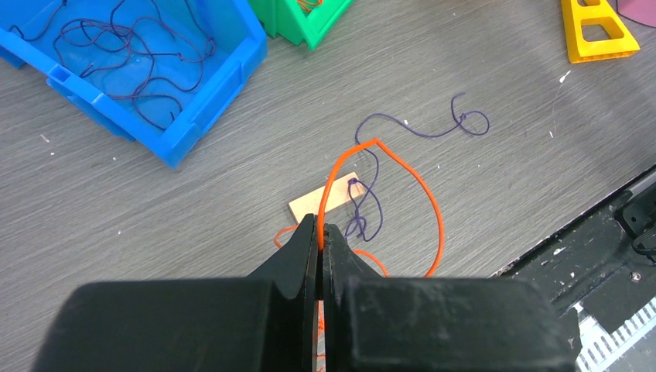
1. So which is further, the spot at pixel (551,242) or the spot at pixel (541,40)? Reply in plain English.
Between the spot at pixel (551,242) and the spot at pixel (541,40), the one lying at greater depth is the spot at pixel (541,40).
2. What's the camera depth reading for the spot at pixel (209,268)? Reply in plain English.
From the viewpoint of this photo, the spot at pixel (209,268) is 12in away.
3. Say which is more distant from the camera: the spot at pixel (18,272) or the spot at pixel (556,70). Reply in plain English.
Of the spot at pixel (18,272) and the spot at pixel (556,70), the camera is farther from the spot at pixel (556,70).
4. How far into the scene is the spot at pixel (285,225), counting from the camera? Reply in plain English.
The spot at pixel (285,225) is at a depth of 13in.
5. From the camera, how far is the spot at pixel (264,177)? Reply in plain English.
The spot at pixel (264,177) sits 13in from the camera.
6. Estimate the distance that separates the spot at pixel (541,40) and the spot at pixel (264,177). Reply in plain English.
Measured in 3D, the distance from the spot at pixel (541,40) to the spot at pixel (264,177) is 16in.
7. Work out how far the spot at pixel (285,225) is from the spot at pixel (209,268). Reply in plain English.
The 3D distance between the spot at pixel (285,225) and the spot at pixel (209,268) comes to 3in.
